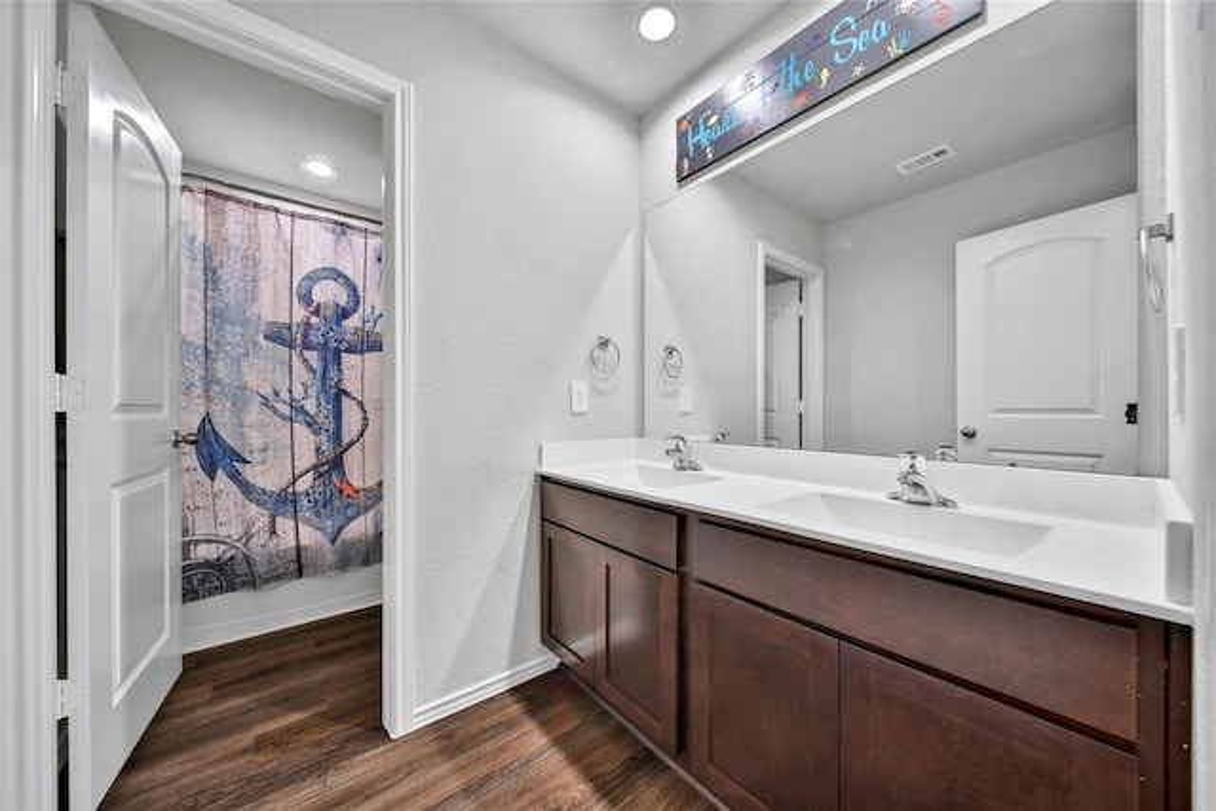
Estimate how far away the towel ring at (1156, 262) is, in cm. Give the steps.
Opposite edges: (1155, 221), (1155, 312)
True span ≈ 15.6 cm
Apparent span = 312 − 221 = 91 px
Focal length ≈ 460 px
Distance from the camera = focal length × true span / apparent span = 460 × 15.6 / 91 = 78.9 cm
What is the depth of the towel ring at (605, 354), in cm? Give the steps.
Opposite edges: (605, 335), (605, 378)
True span ≈ 18.6 cm
Apparent span = 378 − 335 = 43 px
Distance from the camera = focal length × true span / apparent span = 460 × 18.6 / 43 = 199.0 cm
